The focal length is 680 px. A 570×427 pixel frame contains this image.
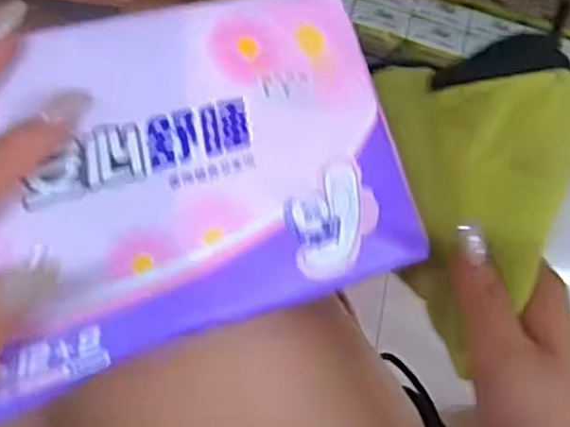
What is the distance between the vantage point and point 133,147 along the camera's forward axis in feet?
0.687

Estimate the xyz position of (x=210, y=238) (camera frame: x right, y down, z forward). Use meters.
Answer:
(-0.022, 0.007, 0.211)

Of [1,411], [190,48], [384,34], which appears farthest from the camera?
[384,34]

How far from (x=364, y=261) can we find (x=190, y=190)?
0.065 m

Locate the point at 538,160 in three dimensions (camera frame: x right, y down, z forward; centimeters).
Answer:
(10.1, -2.1, 26.5)

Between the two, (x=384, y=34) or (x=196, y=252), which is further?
(x=384, y=34)

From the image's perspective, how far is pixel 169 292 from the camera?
0.205m

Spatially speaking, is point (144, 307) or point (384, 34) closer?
point (144, 307)

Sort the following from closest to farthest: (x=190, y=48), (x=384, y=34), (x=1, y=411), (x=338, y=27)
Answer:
(x=1, y=411) → (x=190, y=48) → (x=338, y=27) → (x=384, y=34)

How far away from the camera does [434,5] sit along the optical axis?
59.9cm

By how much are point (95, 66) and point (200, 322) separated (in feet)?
0.276

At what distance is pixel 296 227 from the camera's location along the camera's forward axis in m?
0.223

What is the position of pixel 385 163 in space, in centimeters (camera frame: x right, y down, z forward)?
(3.6, -1.8, 24.4)

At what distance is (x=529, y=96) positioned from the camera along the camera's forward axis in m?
0.261

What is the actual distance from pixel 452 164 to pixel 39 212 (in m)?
0.158

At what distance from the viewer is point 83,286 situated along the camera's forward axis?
20.0 centimetres

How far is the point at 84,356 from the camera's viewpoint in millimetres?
199

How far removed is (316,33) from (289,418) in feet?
0.623

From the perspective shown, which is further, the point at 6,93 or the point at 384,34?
the point at 384,34

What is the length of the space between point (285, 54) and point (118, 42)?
5.6cm

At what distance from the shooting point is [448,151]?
274 millimetres

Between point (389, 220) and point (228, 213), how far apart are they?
5.9 cm

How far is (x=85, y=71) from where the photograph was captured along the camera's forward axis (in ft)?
0.684
